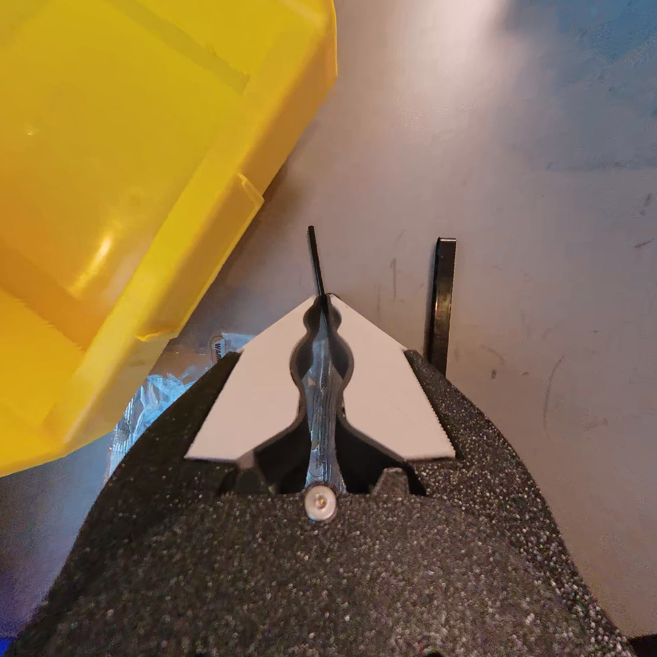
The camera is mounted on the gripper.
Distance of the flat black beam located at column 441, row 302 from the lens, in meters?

0.143 meters

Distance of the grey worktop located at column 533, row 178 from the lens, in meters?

0.140 meters

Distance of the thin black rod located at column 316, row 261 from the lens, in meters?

0.152 meters

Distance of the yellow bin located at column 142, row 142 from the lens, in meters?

0.157 meters

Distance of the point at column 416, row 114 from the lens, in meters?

0.144 meters

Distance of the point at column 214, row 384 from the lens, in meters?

0.083 meters

